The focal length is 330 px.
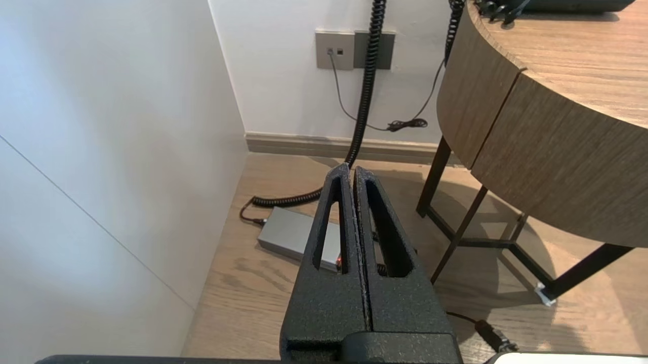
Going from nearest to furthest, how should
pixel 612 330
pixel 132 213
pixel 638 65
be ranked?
1. pixel 638 65
2. pixel 132 213
3. pixel 612 330

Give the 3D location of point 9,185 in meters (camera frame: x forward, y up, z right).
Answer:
(0.328, 0.000, -0.321)

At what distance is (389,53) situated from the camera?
2.414 ft

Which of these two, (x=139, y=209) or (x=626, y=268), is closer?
(x=139, y=209)

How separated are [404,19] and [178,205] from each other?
597 mm

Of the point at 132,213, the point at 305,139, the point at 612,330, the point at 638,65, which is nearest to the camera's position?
the point at 638,65

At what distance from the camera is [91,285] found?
0.443 m

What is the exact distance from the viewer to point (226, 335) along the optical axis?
0.725 m

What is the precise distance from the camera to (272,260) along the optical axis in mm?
826

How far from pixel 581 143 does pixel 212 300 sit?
76.1 cm

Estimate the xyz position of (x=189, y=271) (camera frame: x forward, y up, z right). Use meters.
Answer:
(0.714, -0.189, -0.299)

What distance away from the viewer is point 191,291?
0.738 m

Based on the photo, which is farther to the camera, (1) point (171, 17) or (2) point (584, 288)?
(2) point (584, 288)

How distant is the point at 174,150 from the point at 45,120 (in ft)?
0.857

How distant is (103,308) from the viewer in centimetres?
47.0

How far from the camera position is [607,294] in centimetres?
73.6

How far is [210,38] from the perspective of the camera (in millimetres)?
714

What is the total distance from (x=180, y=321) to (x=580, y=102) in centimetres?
77.1

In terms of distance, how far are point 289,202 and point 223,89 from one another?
0.347 m

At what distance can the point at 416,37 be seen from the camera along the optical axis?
0.701 meters

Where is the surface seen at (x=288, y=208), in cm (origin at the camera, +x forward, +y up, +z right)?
(92.9, -6.4, -10.3)

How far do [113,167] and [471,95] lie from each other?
493 mm

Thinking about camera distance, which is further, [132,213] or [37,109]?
[132,213]
